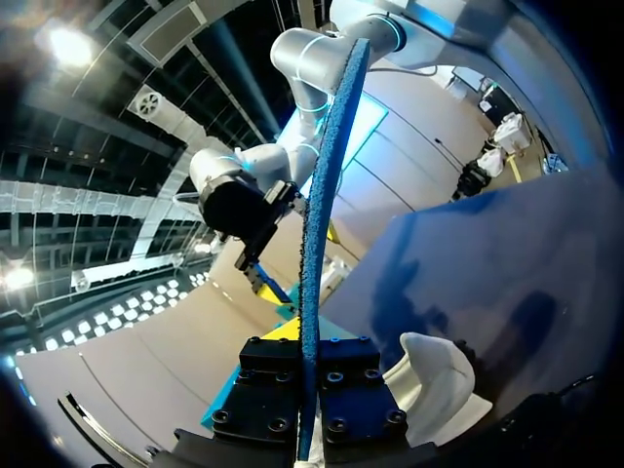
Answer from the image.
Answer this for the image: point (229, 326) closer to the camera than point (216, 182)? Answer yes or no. No
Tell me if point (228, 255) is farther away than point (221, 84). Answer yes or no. No
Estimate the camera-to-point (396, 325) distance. 1.2 feet
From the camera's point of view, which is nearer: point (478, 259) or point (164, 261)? Point (478, 259)
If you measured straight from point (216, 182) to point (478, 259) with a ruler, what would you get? 1.3 feet
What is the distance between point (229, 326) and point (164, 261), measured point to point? 16.5 feet
